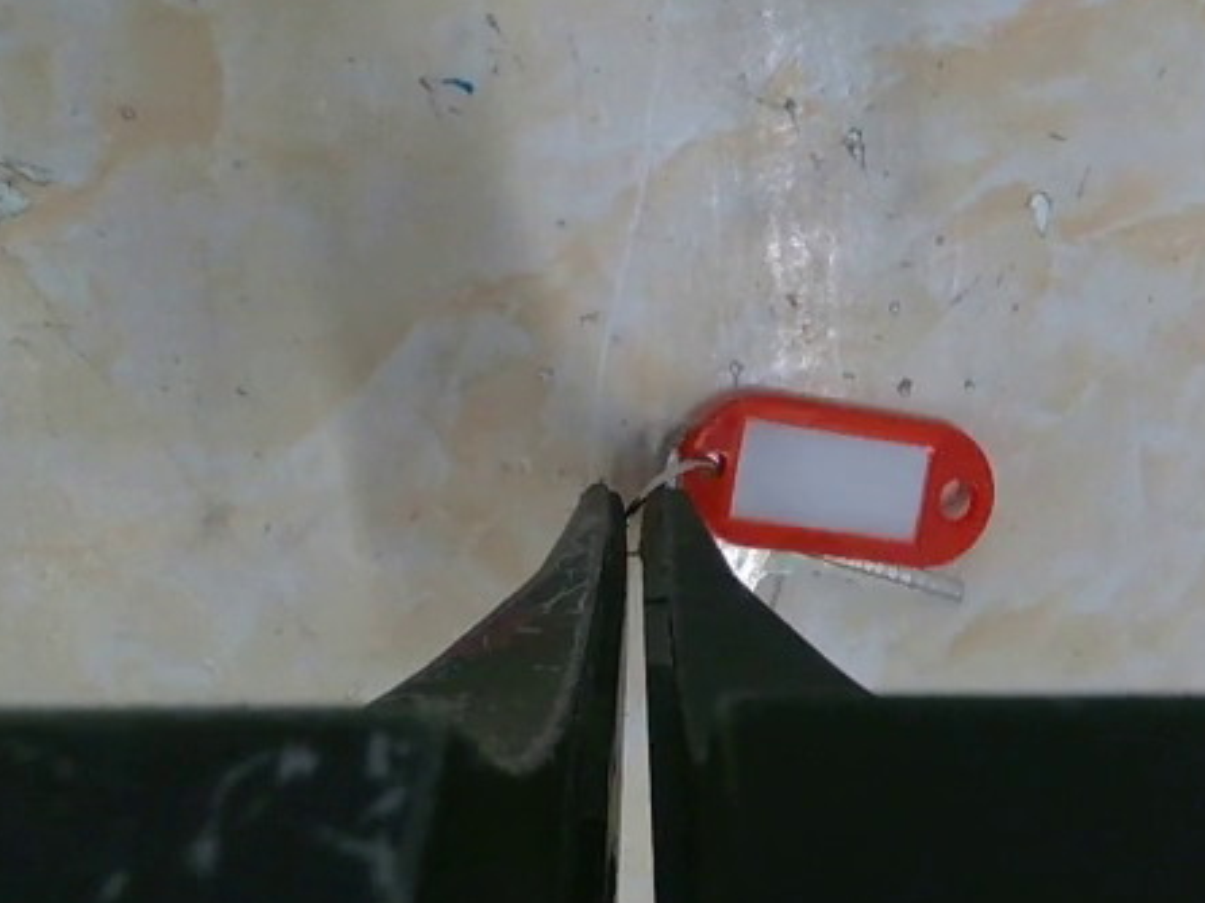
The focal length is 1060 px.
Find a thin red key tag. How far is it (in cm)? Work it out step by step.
Location: (819, 477)
Opposite edges: (823, 555), (847, 402)
Apparent span = √((847 - 823)² + (555 - 402)²) = 155 px
Actual span ≈ 2.4 cm
Distance from the camera = focal length × actual span / apparent span = 1060 × 2.4 / 155 = 16.4 cm
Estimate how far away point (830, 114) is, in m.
0.14
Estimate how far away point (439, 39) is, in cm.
13.2
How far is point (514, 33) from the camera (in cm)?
13.3
